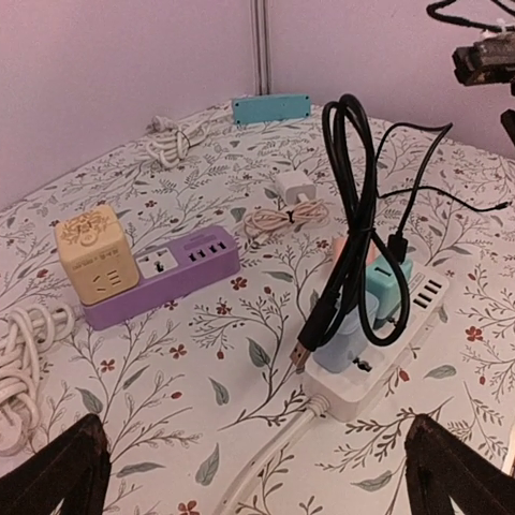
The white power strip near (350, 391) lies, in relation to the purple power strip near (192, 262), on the right side of it in the image.
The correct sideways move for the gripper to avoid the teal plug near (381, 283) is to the left.
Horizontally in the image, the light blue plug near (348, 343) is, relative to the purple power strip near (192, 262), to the right.
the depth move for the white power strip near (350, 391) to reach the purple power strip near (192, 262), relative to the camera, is farther
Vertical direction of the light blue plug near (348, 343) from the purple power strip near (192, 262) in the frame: down
